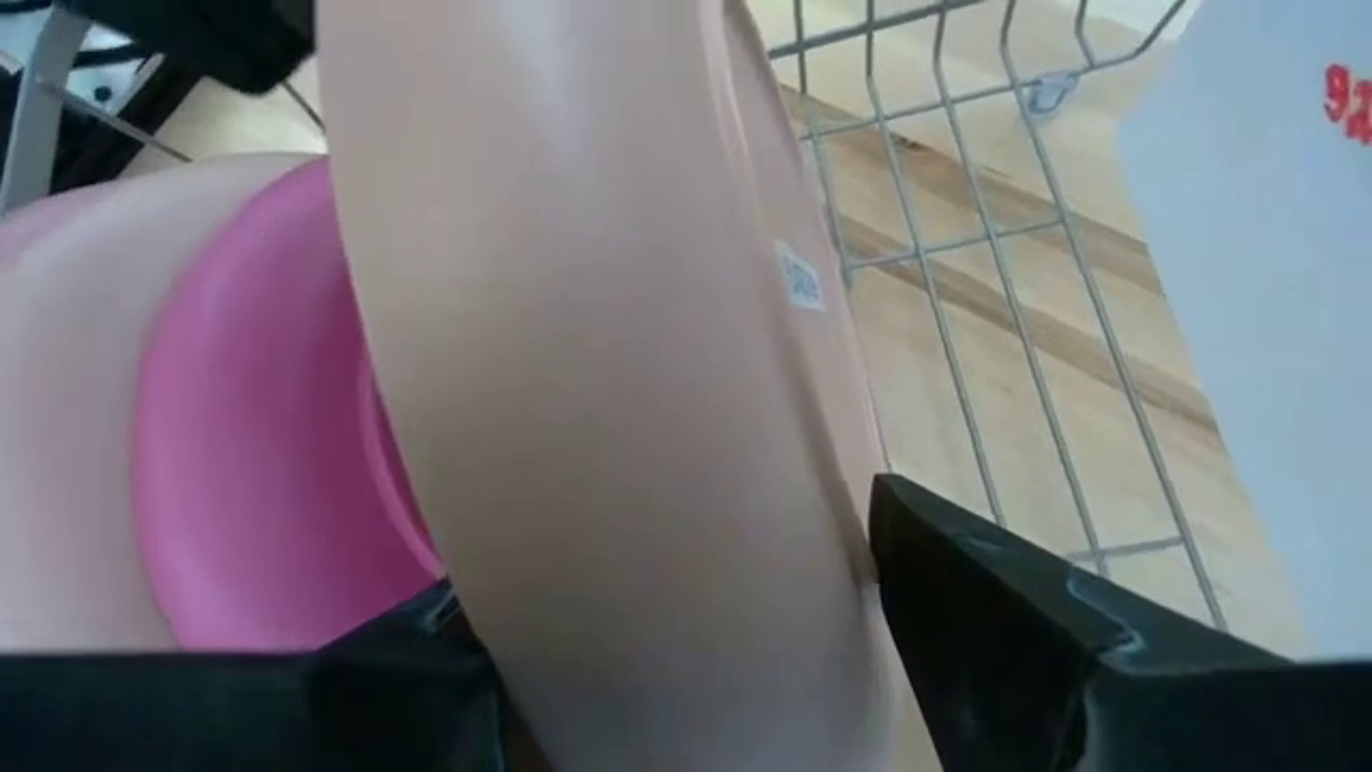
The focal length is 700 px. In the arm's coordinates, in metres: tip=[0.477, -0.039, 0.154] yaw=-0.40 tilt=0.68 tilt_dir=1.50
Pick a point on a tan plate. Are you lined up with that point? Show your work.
Tan plate: pixel (622, 387)
Going straight down, the gripper lands at: (749, 500)
Gap right in the image ≈ -0.005 m
Gap up in the image ≈ 0.006 m
Image right, in the arm's axes = (cos(yaw), sin(yaw)) = (cos(-0.40), sin(-0.40)) = (0.921, -0.389)
Image up, in the arm's axes = (-sin(yaw), cos(yaw)) = (0.389, 0.921)
Move = gap right × image right + gap up × image up = -0.005 × (0.921, -0.389) + 0.006 × (0.389, 0.921) = (-0.002, 0.007) m
Target = tip + move = (0.477, -0.039) + (-0.002, 0.007) = (0.475, -0.032) m
Length of the move = √((-0.002)² + 0.007²) = 0.007 m
Lined up (within 0.02 m)? 0.007 < 0.02, so yes
